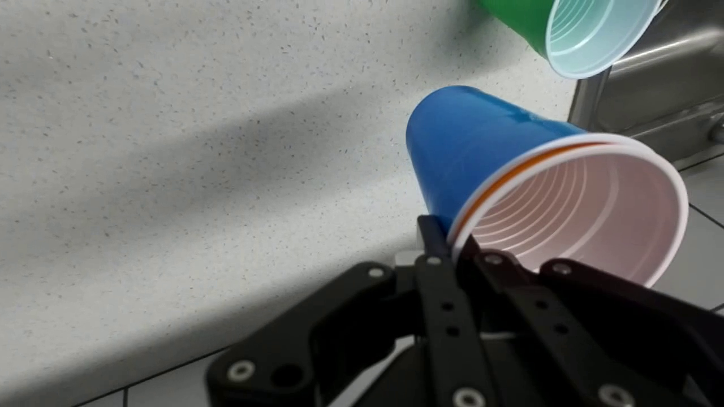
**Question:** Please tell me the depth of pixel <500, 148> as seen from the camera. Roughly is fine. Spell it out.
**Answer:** Six inches

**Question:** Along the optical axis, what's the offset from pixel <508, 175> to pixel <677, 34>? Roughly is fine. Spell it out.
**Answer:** Thirteen inches

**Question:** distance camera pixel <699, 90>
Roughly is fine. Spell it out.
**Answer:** Twenty-one inches

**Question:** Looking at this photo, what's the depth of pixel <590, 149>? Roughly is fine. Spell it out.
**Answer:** Five inches

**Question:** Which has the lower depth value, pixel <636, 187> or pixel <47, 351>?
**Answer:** Pixel <636, 187>

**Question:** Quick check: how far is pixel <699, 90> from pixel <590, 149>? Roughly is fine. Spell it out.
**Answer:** Twenty-two inches

